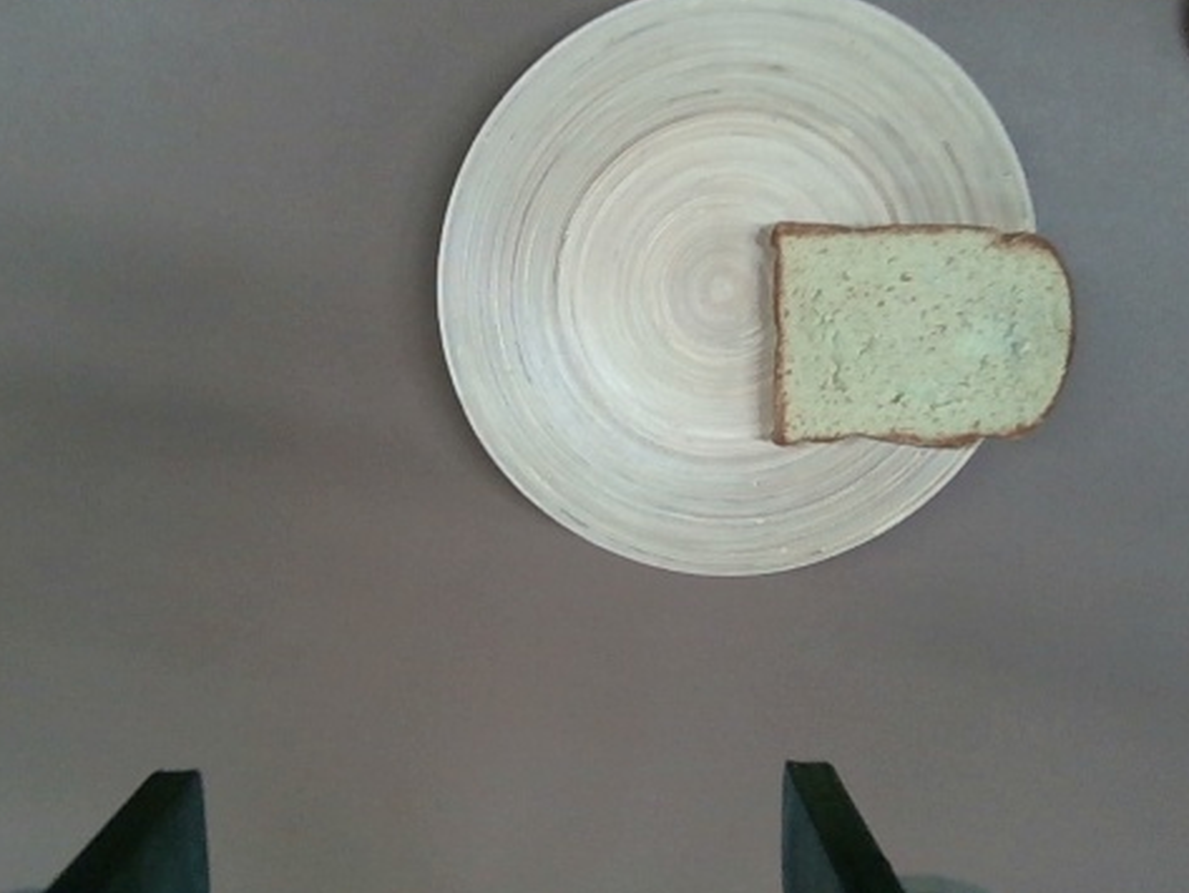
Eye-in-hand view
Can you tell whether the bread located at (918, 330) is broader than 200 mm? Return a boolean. false
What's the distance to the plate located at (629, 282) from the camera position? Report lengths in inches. About 20.6 in from the camera.
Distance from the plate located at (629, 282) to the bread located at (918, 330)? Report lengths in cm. roughly 14.9 cm
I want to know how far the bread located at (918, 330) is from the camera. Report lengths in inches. I'd say 19.1 in.
